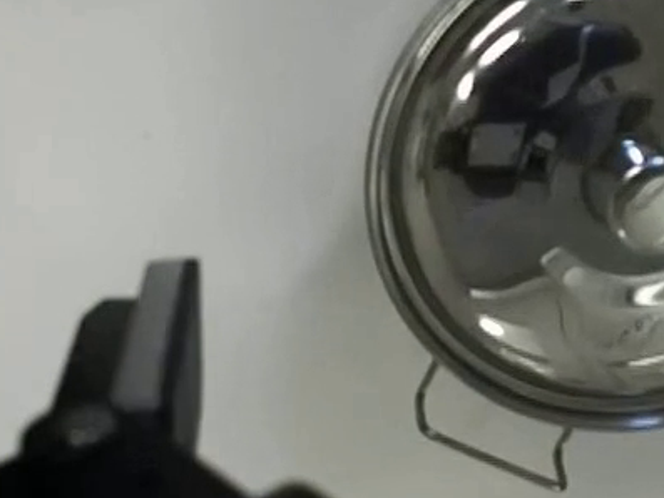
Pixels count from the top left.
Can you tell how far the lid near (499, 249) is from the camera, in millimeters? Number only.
230
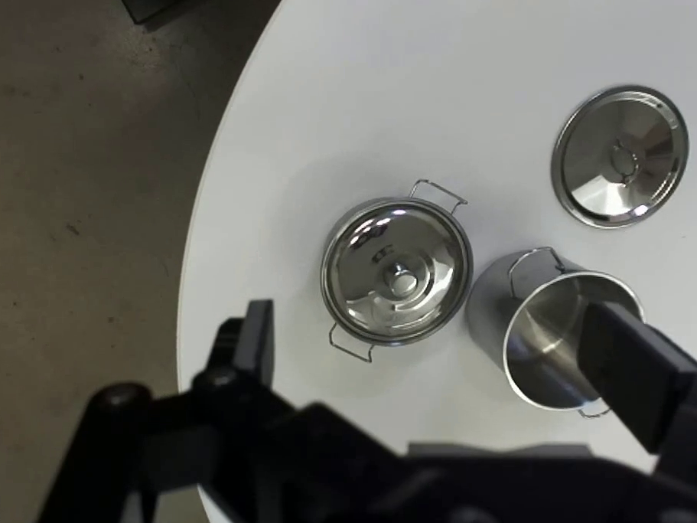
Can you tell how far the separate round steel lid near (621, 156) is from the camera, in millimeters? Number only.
393
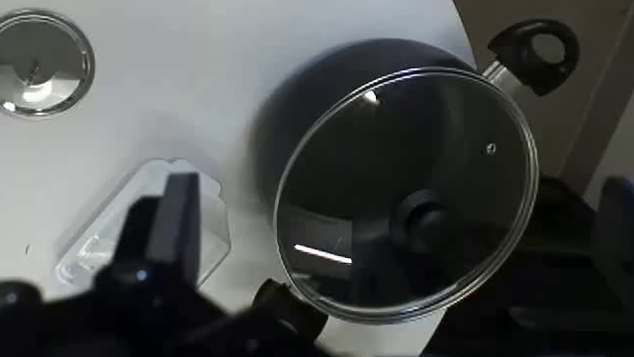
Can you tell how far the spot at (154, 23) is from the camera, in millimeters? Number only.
603
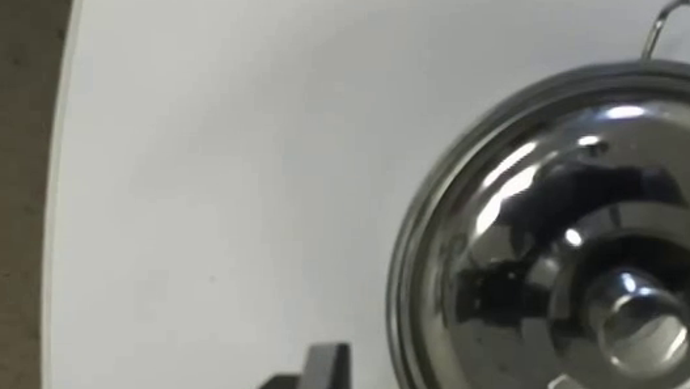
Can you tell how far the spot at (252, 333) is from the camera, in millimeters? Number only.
248
